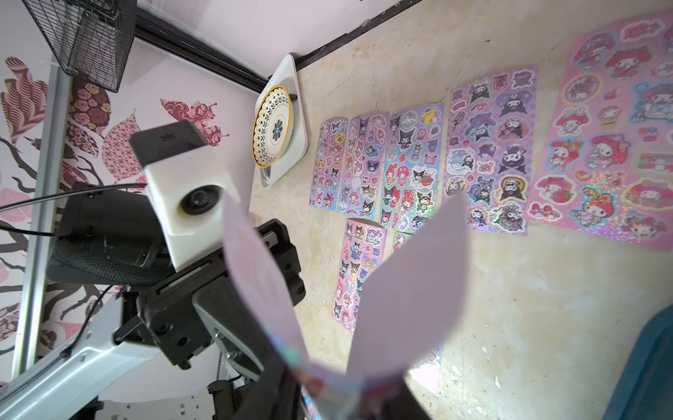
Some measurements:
Relative to the gripper, where exactly is the sticker sheet at pixel (x=601, y=188): left/right, above/below, ahead/behind?
A: left by 9 in, up by 0 in, forward by 5 in B: right by 9 in, up by 0 in, forward by 5 in
=> B: right by 9 in, up by 0 in, forward by 5 in
